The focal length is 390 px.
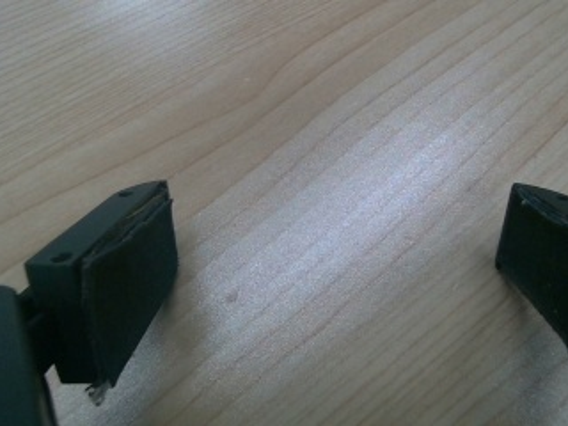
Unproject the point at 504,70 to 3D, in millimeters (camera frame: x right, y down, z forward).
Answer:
(75, -49, 125)

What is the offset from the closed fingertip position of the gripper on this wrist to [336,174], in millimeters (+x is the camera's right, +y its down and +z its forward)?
(-3, -13, 2)

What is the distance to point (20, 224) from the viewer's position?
0.362 feet

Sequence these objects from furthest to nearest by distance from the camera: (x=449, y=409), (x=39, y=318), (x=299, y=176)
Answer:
(x=299, y=176) → (x=449, y=409) → (x=39, y=318)

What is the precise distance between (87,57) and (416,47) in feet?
0.366

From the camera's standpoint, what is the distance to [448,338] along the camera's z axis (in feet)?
0.307

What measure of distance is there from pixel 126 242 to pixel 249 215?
0.135ft

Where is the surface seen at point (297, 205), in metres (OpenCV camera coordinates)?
(0.004, -0.002, 0.109)

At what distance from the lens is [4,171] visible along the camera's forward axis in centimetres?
11.7

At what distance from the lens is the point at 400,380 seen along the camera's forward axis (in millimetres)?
90

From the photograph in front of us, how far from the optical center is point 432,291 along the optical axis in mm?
98

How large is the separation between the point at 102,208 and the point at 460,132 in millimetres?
102

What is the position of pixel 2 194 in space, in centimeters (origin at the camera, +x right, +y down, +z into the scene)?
(-7.9, -0.5, 11.4)

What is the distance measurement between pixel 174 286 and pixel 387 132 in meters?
0.076

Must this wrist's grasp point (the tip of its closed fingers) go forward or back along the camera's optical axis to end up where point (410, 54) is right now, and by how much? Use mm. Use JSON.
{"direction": "forward", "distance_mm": 19}

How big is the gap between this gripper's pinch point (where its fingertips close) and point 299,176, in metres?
0.019

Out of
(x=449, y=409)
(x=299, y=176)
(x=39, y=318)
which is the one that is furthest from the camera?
(x=299, y=176)

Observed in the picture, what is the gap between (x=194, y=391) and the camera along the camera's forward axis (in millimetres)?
92

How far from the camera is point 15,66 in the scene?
0.133m

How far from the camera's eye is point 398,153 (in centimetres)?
11.4

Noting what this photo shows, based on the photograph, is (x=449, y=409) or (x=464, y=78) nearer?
(x=449, y=409)

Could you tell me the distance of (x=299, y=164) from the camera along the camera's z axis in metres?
0.114

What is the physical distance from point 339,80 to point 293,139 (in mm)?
27

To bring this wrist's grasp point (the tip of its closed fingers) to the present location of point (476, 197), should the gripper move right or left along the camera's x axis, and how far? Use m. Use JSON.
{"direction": "right", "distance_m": 0.038}

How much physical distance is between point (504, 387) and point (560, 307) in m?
0.028

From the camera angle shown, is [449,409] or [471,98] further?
[471,98]

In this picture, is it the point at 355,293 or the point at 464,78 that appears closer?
the point at 355,293
